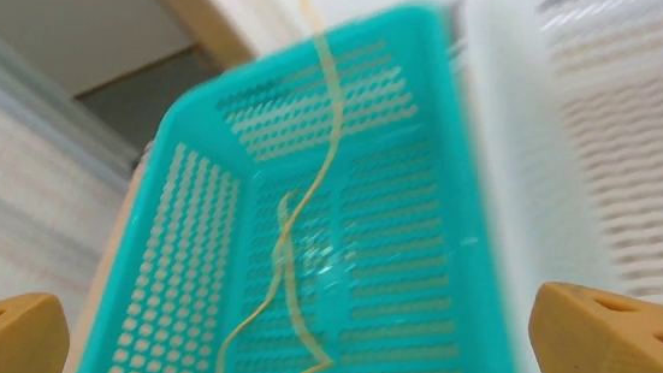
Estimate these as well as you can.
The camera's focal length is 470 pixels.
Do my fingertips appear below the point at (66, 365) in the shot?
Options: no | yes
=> no
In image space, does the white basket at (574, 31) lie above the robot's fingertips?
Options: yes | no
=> yes
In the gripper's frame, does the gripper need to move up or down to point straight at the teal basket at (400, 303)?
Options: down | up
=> down
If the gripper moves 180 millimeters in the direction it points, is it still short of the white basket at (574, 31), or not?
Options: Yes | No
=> Yes
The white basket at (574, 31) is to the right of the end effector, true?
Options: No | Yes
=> Yes
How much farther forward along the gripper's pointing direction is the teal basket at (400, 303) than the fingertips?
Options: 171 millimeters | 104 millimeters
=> 171 millimeters
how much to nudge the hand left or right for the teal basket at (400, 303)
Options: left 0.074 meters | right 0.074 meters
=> right 0.074 meters
